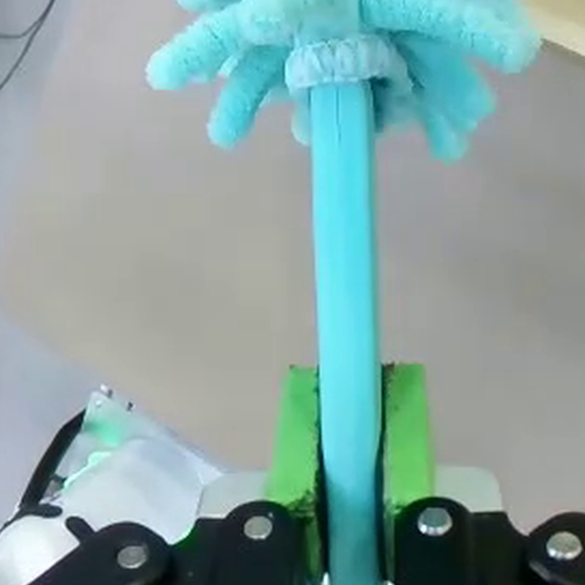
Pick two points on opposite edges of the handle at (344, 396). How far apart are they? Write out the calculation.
Physical size: about 1.1 cm
Endpoints: (317, 397), (379, 395)
Size in the image = sqrt((379 - 317)^2 + (397 - 395)^2) = 62 px
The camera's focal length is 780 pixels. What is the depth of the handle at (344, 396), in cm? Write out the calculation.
Distance from the camera = focal length * physical size / size in the image = 780 * 1.1 / 62 = 13.8 cm
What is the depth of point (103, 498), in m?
0.72
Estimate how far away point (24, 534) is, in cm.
62.6
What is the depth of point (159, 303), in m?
0.67
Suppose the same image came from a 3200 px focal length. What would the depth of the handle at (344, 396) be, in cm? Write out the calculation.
Distance from the camera = focal length * physical size / size in the image = 3200 * 1.1 / 62 = 56.8 cm
